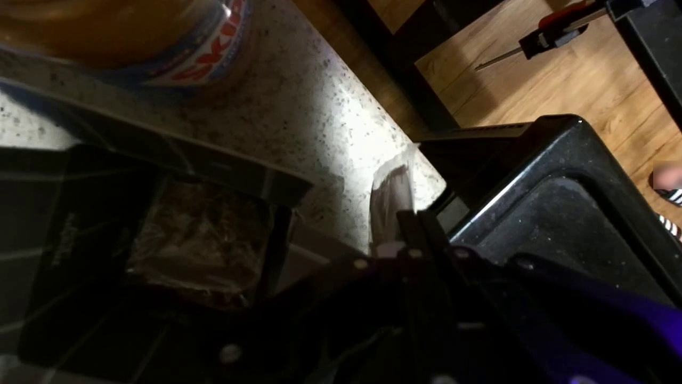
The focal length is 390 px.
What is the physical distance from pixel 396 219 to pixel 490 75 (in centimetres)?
117.7

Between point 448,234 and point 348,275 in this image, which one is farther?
point 448,234

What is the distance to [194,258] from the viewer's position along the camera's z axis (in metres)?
0.26

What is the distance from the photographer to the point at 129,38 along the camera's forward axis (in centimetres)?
11.8

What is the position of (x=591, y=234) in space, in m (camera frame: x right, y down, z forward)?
(0.171, 0.029, 0.271)

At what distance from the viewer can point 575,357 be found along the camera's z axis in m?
0.07

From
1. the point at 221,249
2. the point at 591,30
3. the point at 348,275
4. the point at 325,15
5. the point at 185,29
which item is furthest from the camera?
the point at 591,30

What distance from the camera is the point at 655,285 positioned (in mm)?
284

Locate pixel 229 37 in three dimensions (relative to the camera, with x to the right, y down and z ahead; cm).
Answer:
(-5.4, -7.3, 18.4)

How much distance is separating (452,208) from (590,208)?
0.09m

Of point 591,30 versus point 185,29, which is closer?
point 185,29

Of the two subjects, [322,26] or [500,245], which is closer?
[500,245]

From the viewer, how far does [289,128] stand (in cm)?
27.8

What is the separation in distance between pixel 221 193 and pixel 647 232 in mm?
294

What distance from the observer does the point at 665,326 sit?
0.09 metres

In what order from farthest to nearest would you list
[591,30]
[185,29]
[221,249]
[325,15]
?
[591,30] → [325,15] → [221,249] → [185,29]

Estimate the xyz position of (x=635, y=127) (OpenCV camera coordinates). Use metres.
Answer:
(0.972, -0.220, 1.306)

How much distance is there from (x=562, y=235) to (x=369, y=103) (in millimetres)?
163

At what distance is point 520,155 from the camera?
0.27 metres

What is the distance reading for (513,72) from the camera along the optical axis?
1209 mm

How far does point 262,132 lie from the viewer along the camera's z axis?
0.903ft

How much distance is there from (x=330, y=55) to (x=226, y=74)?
0.09 metres

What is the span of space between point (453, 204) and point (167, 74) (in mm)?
206
